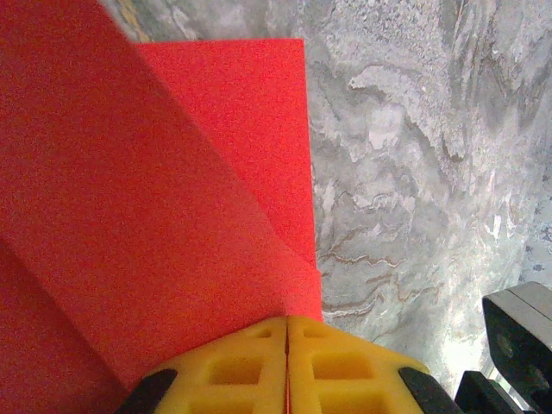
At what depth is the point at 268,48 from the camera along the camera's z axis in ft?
0.234

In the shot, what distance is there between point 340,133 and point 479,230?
20.5 centimetres

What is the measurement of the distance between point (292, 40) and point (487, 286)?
0.335 metres

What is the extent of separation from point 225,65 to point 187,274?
41 millimetres

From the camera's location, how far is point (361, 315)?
0.437ft

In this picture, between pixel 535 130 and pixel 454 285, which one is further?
pixel 535 130

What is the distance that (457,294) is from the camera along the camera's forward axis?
9.42 inches

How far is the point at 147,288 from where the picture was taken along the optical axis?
6.1cm

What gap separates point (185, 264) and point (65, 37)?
0.134 feet

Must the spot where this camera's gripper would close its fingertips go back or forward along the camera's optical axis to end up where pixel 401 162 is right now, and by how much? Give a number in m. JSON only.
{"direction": "forward", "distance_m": 0.038}

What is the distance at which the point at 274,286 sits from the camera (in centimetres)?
8.4

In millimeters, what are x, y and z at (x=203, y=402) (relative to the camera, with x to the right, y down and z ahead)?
(-13, 33, 57)

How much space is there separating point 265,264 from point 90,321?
1.48 inches

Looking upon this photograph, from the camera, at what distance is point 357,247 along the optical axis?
120 mm

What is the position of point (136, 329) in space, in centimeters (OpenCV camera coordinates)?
(-2.6, 2.2, 6.1)

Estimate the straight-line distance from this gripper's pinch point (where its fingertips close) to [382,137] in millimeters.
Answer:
72

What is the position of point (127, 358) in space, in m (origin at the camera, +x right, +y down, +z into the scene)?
(-0.028, 0.027, 0.061)

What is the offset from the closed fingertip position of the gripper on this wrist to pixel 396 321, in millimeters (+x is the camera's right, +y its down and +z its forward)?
(55, 20, 70)

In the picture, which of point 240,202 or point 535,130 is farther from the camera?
point 535,130

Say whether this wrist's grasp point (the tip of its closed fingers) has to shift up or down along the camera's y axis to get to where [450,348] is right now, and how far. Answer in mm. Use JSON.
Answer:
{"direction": "down", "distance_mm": 74}

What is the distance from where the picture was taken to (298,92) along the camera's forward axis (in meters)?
0.079

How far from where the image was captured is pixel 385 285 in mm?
144

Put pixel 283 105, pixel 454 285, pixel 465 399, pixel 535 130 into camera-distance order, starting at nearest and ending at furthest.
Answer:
pixel 283 105, pixel 465 399, pixel 454 285, pixel 535 130

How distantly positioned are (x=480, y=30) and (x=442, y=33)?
0.048m

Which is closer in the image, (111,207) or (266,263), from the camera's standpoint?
(111,207)

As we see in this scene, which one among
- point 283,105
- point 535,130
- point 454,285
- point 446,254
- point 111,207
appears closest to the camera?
point 111,207

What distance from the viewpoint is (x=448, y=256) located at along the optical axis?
8.02 inches
